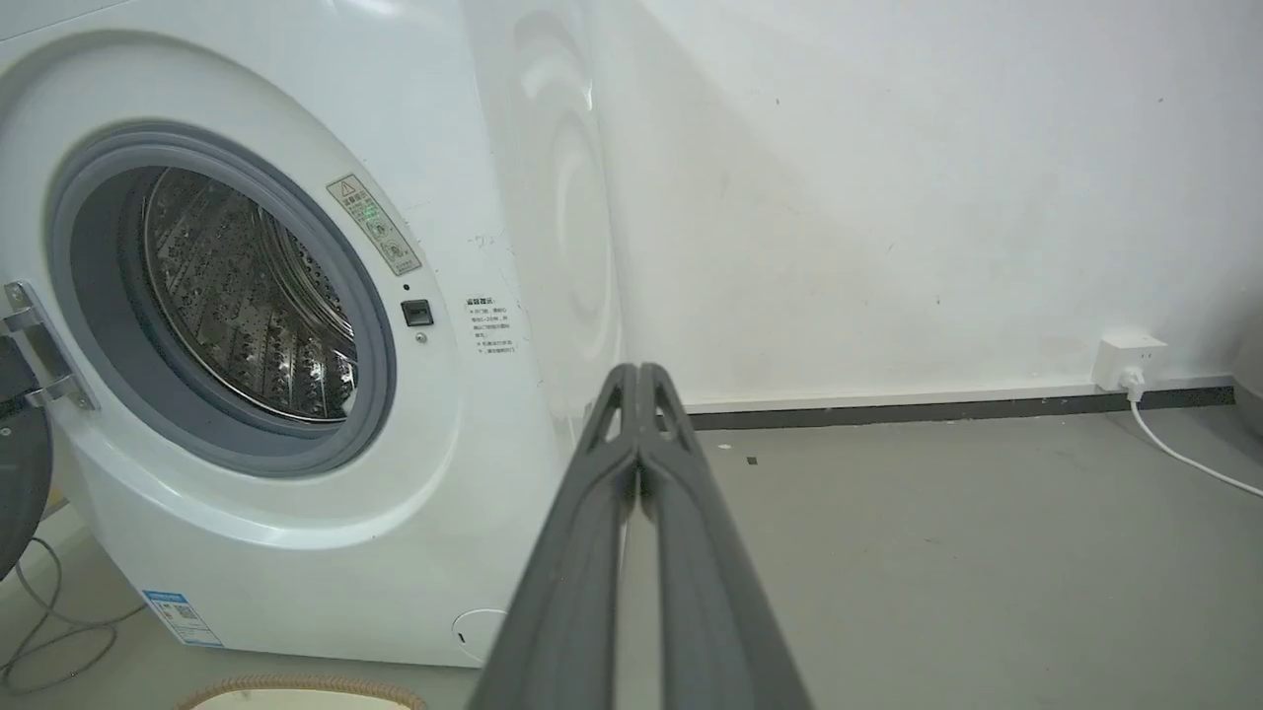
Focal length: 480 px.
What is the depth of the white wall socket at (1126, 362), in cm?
78.0
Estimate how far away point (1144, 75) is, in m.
0.669
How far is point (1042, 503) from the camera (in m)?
0.734
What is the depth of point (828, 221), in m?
0.809
